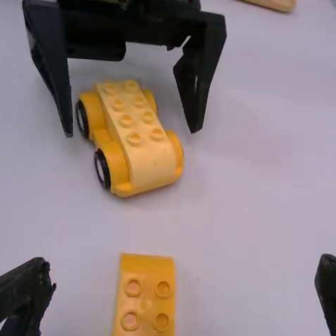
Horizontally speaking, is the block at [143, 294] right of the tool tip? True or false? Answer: false
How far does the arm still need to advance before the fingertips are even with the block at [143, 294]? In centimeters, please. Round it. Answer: ~3 cm
